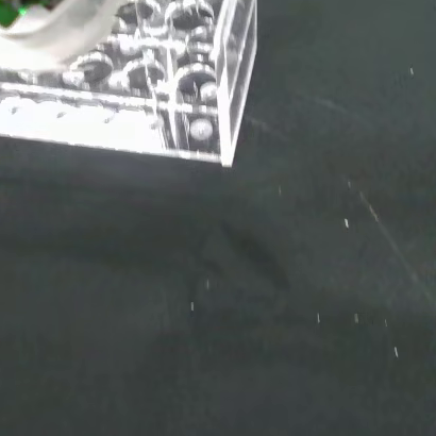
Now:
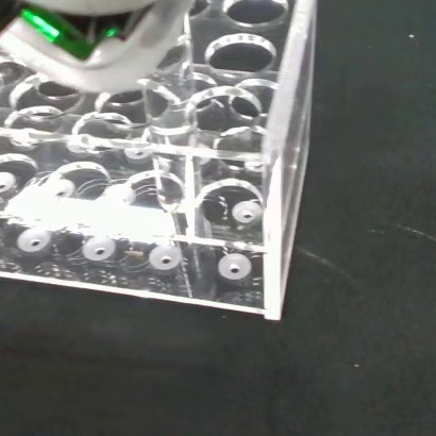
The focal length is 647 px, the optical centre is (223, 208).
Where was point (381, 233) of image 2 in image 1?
[304, 105]
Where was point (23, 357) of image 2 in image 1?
[60, 190]
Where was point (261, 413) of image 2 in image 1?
[217, 220]
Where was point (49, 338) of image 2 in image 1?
[76, 178]
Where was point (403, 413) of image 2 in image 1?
[308, 217]
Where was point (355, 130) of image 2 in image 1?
[293, 28]
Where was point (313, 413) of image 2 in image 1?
[251, 219]
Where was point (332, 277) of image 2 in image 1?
[268, 135]
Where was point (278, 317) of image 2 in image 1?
[230, 164]
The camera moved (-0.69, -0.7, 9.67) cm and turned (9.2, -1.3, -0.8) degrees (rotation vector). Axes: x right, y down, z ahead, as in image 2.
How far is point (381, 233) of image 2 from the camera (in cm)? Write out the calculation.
In image 1: (304, 105)
Lens distortion: small
Corrected for the turn = (304, 105) rotated by (-9.2, 1.3, 0.8) degrees = (319, 211)
Shift in x = 319 - 381 = -62 px
Pixels from centre = 319 - 223 = 96 px
Depth = (focal length * move right - pixels from centre * move ahead) / shift = (647 * (-0.69) - 96 * 9.67) / (-62) = (-446.43 - 928.32) / (-62) = -1374.75 / (-62) = 22.2 cm
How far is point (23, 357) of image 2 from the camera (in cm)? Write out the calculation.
In image 1: (60, 190)
Lens distortion: small
Corrected for the turn = (60, 190) rotated by (-9.2, 1.3, 0.8) degrees = (74, 292)
Shift in y = 292 - 357 = -65 px
Pixels from centre = 292 - 208 = 84 px
Depth = (focal length * move down - pixels from centre * move ahead) / shift = (647 * (-0.7) - 84 * 9.67) / (-65) = (-452.9 - 812.28) / (-65) = -1265.18 / (-65) = 19.5 cm
